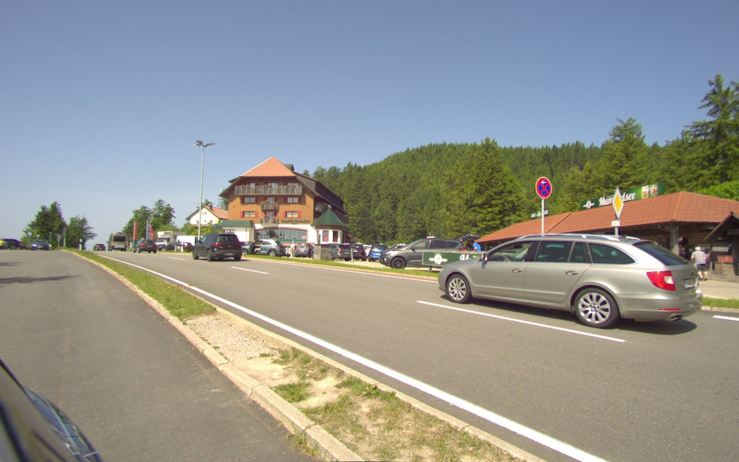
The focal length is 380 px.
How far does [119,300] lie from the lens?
8740 mm

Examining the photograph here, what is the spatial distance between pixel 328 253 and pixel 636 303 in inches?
646

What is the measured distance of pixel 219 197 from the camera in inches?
3105

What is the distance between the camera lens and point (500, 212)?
68446 mm

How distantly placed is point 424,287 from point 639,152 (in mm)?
64445

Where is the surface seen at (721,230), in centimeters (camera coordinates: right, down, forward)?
(2068, 2, 2218)

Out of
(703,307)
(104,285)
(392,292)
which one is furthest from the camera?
(104,285)

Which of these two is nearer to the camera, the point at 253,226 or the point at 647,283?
the point at 647,283

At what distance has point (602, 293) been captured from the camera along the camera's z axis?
597 centimetres

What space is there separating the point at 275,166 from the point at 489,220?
43252 millimetres

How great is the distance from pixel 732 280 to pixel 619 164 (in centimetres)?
6547

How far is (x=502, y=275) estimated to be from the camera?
7.41 metres

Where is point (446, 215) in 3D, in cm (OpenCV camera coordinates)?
(1417, -238, 6589)

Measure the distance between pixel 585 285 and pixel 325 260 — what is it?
51.6ft

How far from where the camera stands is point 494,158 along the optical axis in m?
66.0

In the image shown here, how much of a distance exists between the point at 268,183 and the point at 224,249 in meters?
60.2

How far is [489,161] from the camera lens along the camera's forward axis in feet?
219

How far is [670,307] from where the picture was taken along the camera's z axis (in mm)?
5328

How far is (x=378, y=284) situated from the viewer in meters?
11.8

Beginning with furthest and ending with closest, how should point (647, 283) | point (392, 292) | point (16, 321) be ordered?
point (392, 292) → point (16, 321) → point (647, 283)

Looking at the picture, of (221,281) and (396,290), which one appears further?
(221,281)

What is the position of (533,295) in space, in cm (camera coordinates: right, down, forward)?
(308, 116, 697)

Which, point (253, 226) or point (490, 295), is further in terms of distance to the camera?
point (253, 226)
